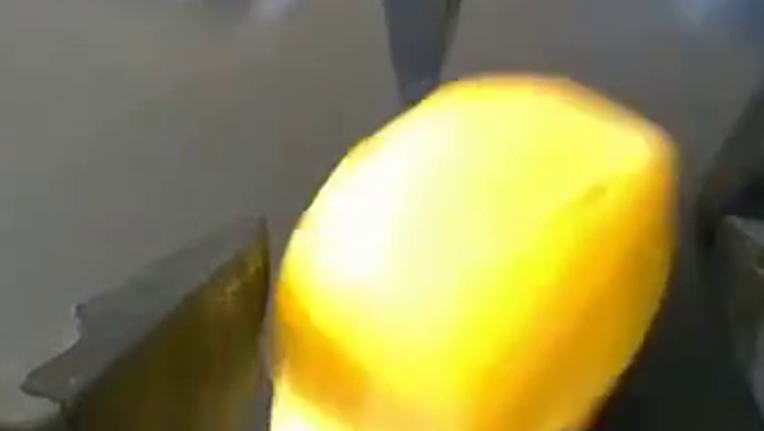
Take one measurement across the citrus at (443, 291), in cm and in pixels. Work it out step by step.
Real span ~ 5.1 cm
Edges: (280, 271), (655, 317)
Span in pixels = sqrt((655 - 280)**2 + (317 - 271)**2) = 378 px
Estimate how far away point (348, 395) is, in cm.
8.7
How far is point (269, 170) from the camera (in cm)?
15.2
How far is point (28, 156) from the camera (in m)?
0.160
